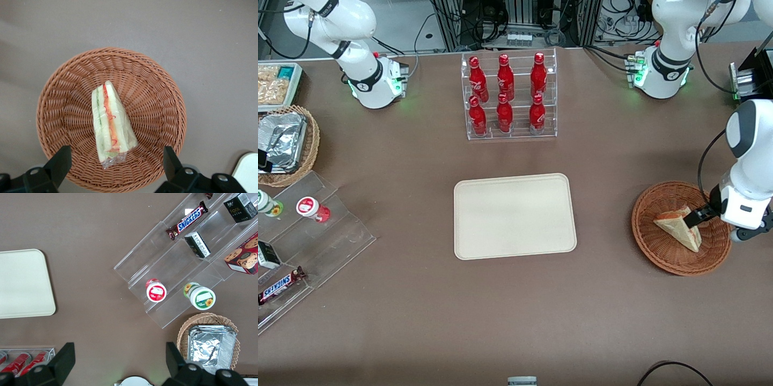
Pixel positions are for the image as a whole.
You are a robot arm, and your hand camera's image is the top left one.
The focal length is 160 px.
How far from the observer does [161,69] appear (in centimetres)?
28.7

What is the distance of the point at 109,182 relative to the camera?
33.0 cm

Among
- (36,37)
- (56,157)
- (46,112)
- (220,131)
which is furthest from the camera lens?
(220,131)

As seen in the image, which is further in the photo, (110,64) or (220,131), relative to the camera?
(220,131)

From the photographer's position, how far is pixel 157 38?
336 millimetres

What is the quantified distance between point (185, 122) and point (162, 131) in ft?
0.216

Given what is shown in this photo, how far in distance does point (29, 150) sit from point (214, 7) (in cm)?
52.6

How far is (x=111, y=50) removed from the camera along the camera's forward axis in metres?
0.285

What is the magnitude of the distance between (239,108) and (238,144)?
85mm

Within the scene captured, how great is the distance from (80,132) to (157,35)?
27.2 cm

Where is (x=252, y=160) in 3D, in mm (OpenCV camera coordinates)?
(285, 144, 364)

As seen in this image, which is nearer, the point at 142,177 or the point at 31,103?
the point at 142,177

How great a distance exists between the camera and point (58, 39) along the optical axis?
1.105 ft

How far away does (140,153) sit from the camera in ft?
1.157

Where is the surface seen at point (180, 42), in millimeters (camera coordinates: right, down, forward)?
(111, -121, 337)

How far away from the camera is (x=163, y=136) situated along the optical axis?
0.342 m

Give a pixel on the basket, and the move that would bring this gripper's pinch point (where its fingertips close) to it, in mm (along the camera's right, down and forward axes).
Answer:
(161, 100), offset (80, -48, 173)

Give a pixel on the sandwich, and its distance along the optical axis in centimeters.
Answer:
(111, 122), 25.6 centimeters

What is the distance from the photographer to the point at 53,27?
0.334 meters
